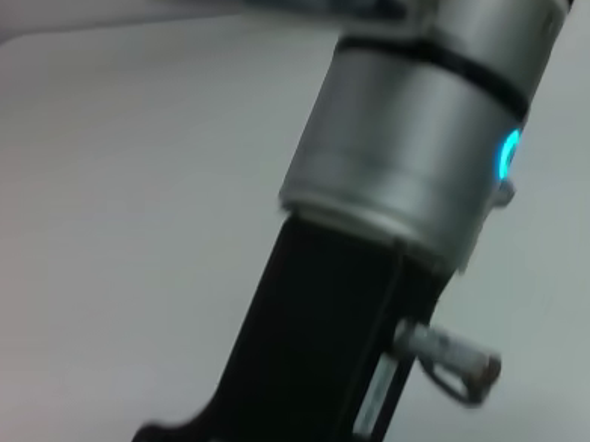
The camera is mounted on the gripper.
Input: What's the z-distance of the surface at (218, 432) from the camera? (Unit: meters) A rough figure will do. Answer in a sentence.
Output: Seen from the camera, the surface at (218, 432) lies at a depth of 0.28 meters.
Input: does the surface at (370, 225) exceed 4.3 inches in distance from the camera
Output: yes
